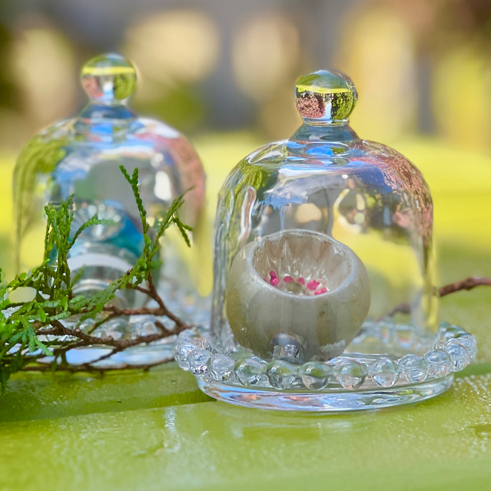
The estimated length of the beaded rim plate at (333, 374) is 9.2 cm.
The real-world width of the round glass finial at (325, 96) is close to 2.0 cm.
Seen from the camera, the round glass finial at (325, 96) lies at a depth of 45.7 cm.
